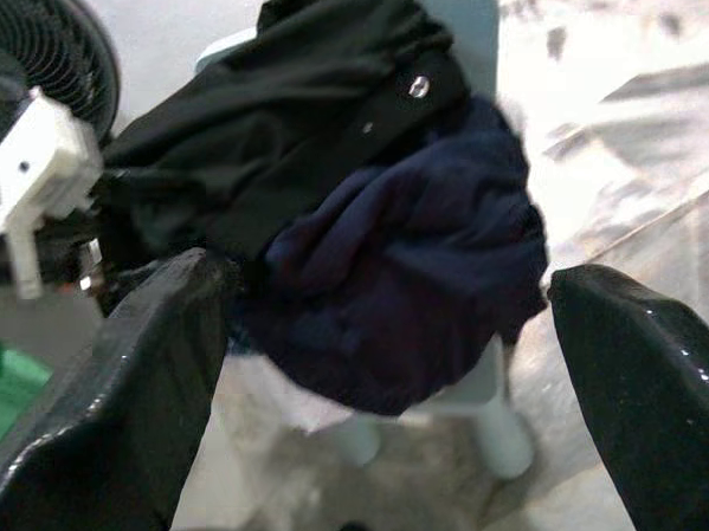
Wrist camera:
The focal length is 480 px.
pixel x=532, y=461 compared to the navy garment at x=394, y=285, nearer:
the navy garment at x=394, y=285
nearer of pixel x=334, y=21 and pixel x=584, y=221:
pixel x=334, y=21
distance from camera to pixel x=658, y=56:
113.1 cm
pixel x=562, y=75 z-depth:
120.5 cm
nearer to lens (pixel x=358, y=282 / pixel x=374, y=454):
pixel x=358, y=282
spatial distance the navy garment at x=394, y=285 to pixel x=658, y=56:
119.5 cm
